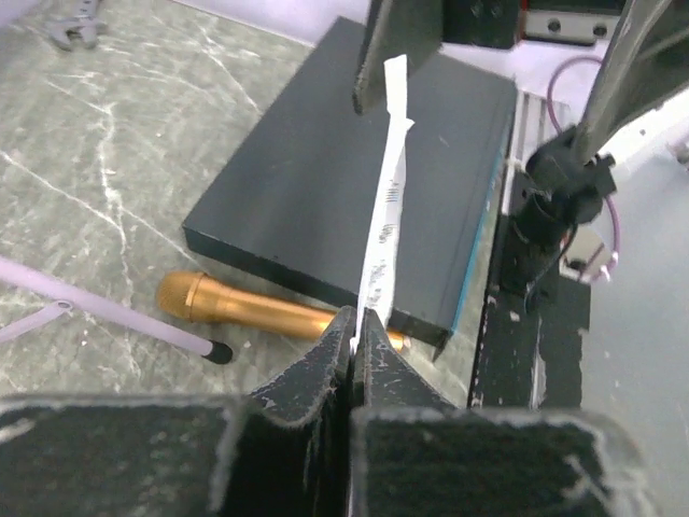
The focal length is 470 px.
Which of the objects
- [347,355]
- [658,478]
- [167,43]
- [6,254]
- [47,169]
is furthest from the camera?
[167,43]

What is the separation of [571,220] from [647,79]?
1.139ft

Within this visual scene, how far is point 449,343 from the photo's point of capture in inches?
19.16

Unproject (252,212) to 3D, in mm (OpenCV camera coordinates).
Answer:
(-94, -47, 490)

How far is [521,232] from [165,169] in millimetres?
435

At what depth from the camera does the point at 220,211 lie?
485 millimetres

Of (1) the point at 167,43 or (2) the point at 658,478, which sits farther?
(1) the point at 167,43

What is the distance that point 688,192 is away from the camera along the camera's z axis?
26.42 inches

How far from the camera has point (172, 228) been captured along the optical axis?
52.0cm

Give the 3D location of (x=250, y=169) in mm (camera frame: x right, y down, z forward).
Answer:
(-103, -98, 521)

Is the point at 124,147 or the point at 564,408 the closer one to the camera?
the point at 564,408

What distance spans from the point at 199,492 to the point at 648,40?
0.179 metres

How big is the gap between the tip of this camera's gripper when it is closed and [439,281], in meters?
0.339

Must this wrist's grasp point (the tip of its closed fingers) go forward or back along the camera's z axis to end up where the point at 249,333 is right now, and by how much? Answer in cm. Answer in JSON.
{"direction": "forward", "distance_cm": 31.7}

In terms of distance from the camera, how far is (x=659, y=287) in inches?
22.15

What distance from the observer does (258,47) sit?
0.712m

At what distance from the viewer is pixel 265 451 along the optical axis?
43 mm

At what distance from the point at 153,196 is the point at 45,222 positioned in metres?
0.107

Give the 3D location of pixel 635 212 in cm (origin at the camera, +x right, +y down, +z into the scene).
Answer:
(41.3, -6.5, 62.6)

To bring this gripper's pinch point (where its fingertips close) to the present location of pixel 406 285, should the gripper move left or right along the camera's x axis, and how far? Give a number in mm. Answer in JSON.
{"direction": "right", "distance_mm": 58}

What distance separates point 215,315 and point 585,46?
361 mm

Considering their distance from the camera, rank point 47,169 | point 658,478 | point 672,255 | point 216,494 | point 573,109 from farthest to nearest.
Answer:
1. point 573,109
2. point 672,255
3. point 47,169
4. point 658,478
5. point 216,494

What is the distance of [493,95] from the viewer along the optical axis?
0.660 m

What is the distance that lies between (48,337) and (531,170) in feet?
1.651

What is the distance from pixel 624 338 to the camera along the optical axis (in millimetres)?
513

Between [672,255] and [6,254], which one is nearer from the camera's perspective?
[6,254]

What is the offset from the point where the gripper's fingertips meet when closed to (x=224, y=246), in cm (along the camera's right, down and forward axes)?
(-12.3, -3.1, 32.2)
